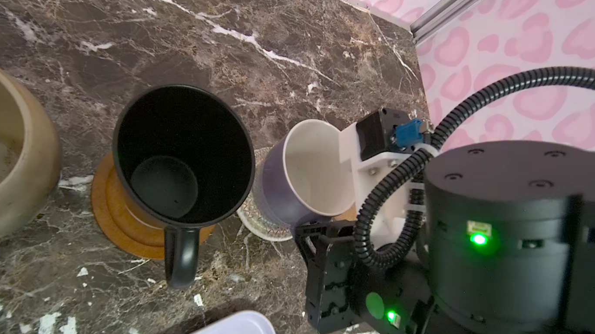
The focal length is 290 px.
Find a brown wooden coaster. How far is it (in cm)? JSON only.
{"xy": [115, 214], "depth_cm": 24.4}
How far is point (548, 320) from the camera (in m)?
0.105
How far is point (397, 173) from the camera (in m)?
0.171
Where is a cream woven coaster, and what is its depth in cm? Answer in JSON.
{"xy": [264, 227], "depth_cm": 32.2}
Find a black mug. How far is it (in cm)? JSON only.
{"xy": [183, 156], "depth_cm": 26.9}
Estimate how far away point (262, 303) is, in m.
0.310
